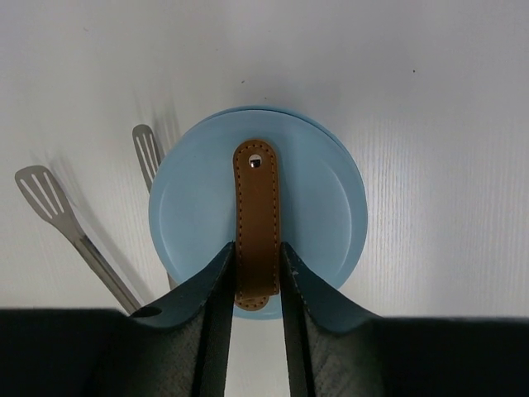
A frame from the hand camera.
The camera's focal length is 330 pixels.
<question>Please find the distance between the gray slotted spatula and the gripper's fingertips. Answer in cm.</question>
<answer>Something like 28.0 centimeters.</answer>
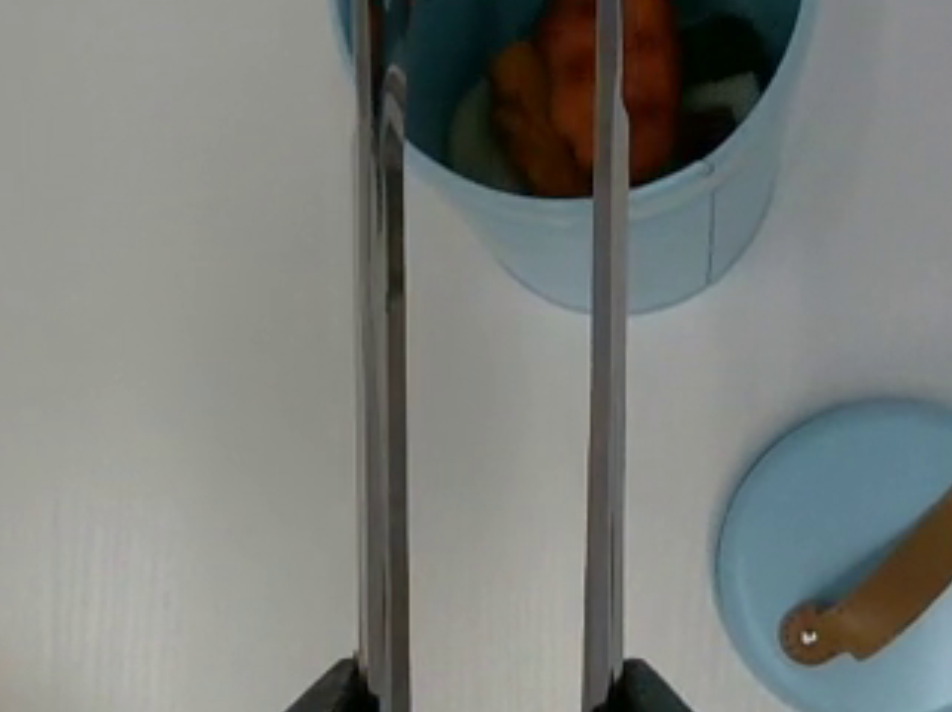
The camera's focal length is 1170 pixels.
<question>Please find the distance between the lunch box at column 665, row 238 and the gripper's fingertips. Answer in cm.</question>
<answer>Something like 17.1 centimeters.</answer>
